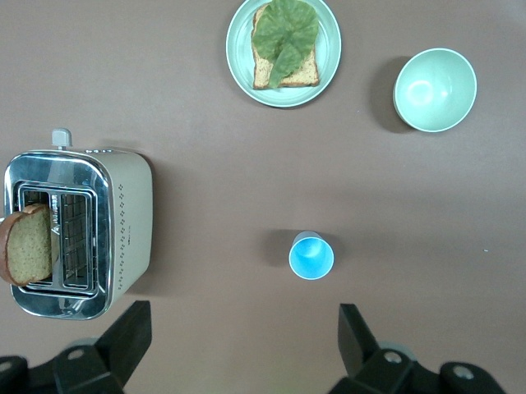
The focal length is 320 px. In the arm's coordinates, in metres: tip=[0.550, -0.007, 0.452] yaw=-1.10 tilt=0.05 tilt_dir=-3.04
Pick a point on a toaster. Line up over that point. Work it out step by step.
Toaster: at (95, 190)
Where the gripper would land: (264, 201)
Error right in the image: about -0.228 m
Error up in the image: about 0.043 m
Image right, in the arm's axes = (cos(yaw), sin(yaw)) = (cos(-1.10), sin(-1.10)) = (0.454, -0.891)
Image up, in the arm's axes = (-sin(yaw), cos(yaw)) = (0.891, 0.454)
Move = error right * image right + error up * image up = -0.228 * (0.454, -0.891) + 0.043 * (0.891, 0.454) = (-0.065, 0.223) m
New position = tip + move = (0.550, -0.007) + (-0.065, 0.223) = (0.485, 0.216) m
Distance to move = sqrt((-0.065)^2 + 0.223^2) = 0.232 m
Lined up already (within 0.02 m)? 0.232 >= 0.02, so no
